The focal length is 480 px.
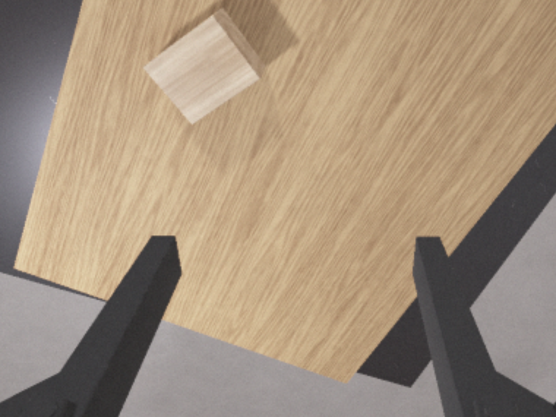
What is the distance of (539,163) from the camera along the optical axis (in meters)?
0.38

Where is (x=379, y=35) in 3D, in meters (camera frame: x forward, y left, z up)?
(0.338, -0.075, 0.126)

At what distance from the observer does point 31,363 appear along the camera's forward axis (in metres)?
1.70

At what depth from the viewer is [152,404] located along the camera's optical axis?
1.76 metres

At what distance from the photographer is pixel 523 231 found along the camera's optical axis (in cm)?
41.3

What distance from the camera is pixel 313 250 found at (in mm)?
448

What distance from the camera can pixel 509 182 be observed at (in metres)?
0.39

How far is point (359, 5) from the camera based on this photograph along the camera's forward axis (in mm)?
329

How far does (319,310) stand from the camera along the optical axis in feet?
1.60

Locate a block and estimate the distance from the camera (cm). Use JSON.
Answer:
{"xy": [207, 66], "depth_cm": 33.5}
